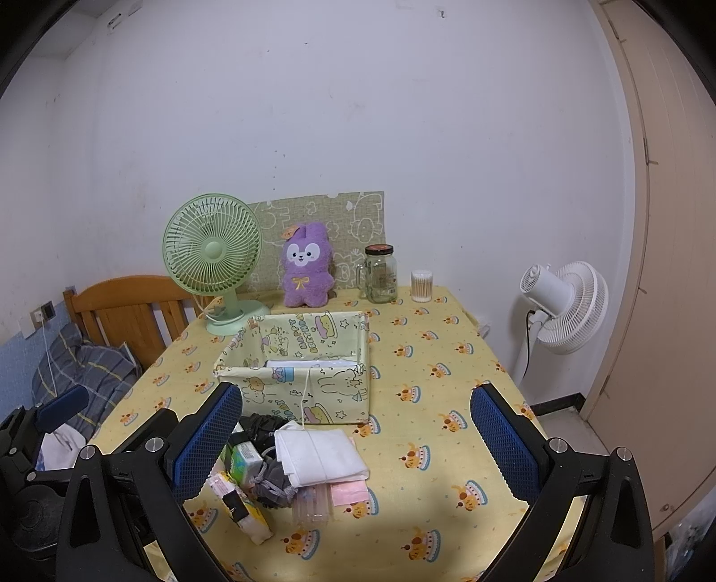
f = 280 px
What's the camera's distance to point x=193, y=361? Answer in a sentence.
Answer: In this image, the depth of point x=193, y=361 is roughly 50.1 centimeters.
Where in the image can you see an open yellow cartoon-print fabric box? Write "null" for anything that's not in the picture.
Answer: x=304, y=371
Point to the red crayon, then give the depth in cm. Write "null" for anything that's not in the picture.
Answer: null
Point to the yellow patterned pack, then give the depth in cm. Write "null" for anything that's not in the picture.
Answer: x=244, y=514, 18.0 centimeters
please estimate depth for point x=311, y=305
Tell me briefly.
Answer: The camera is separated from point x=311, y=305 by 71.8 centimeters.
Point to a white floor fan, then give the depth in cm. Write "null" for anything that's not in the picture.
Answer: x=564, y=305, 61.9 centimeters
